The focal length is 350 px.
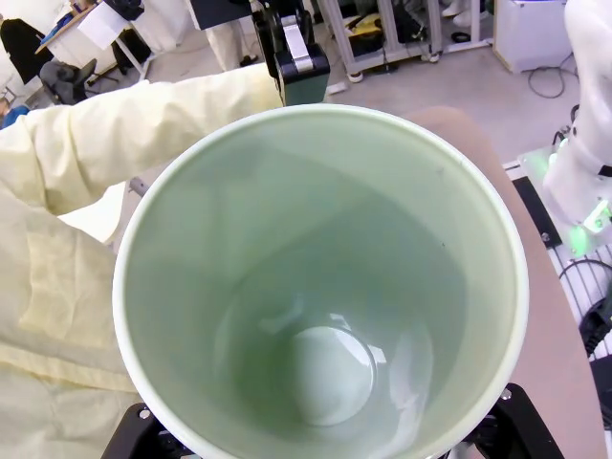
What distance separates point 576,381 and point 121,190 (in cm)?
89.9

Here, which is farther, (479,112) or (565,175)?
(479,112)

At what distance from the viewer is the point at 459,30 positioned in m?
1.917

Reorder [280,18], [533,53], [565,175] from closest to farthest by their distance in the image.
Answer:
[280,18], [565,175], [533,53]

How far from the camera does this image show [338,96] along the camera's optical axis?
6.281 feet

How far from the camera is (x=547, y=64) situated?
154.8cm

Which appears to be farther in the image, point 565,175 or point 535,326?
point 565,175

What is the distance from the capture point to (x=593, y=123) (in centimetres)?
35.3

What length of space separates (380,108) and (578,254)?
1.480m

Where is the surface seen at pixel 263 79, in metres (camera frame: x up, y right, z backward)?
(0.177, -0.047, -0.369)

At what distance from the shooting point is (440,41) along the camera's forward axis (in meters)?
1.699

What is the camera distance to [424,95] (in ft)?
5.712

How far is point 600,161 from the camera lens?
37.8 cm

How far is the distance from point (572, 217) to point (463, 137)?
26.4 centimetres

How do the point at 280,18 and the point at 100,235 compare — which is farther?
the point at 100,235

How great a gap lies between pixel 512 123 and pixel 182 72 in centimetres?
255.5

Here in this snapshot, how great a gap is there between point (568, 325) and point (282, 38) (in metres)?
0.438

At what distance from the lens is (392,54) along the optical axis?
5.830ft

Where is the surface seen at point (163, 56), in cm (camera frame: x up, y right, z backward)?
(176.9, -140.4, -295.2)

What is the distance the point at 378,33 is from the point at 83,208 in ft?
5.790

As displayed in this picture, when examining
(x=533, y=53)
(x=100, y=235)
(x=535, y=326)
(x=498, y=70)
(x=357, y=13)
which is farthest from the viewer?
(x=357, y=13)

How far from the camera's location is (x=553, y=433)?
0.282m

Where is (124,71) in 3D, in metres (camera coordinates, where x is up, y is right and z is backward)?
(1.720, -1.899, -3.038)
